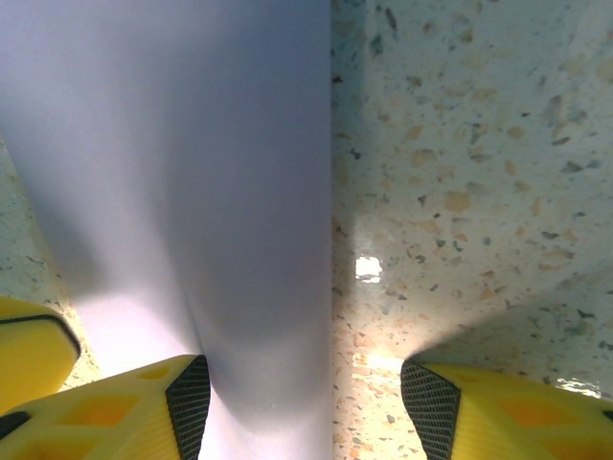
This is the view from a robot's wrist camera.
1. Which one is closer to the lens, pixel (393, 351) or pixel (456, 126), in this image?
pixel (456, 126)
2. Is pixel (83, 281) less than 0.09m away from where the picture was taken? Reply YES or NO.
NO
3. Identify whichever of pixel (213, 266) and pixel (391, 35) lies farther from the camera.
pixel (213, 266)
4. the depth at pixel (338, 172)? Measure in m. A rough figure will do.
0.07m
